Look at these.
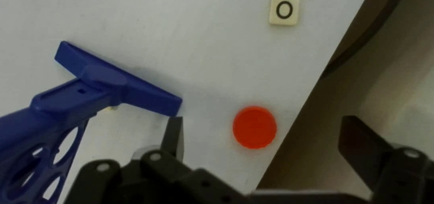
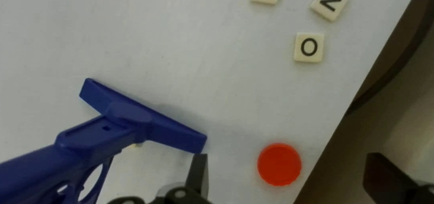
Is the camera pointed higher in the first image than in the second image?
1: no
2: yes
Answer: 1
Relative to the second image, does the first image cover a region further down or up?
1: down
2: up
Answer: 1
